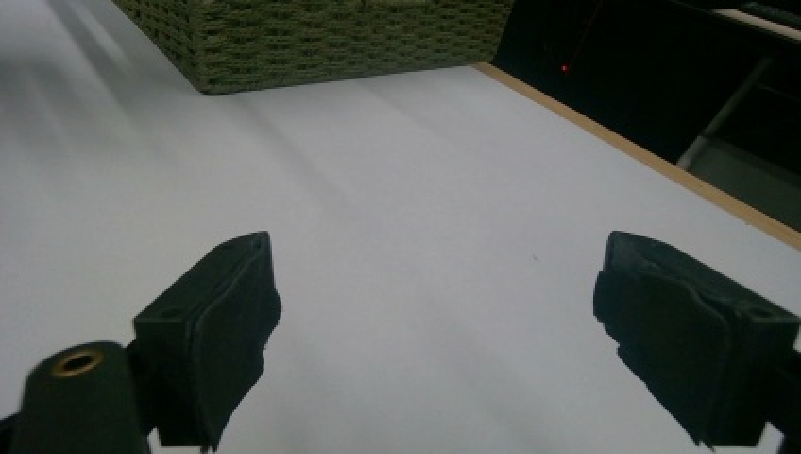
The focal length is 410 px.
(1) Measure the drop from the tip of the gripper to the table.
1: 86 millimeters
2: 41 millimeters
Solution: 1
